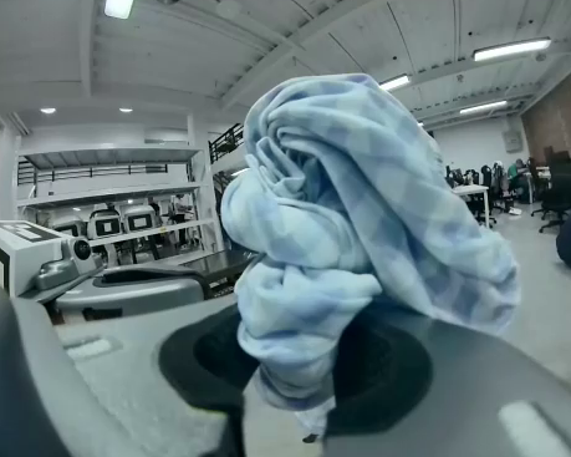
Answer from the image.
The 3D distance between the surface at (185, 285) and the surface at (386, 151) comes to 14.0 centimeters.
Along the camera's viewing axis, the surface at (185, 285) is 12.1 centimeters out.
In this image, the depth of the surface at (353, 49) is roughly 169.5 centimeters.
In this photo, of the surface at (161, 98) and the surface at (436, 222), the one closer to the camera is the surface at (436, 222).
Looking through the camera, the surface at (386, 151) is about 6.4 centimeters away.
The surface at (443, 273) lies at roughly 7.0 centimeters from the camera.
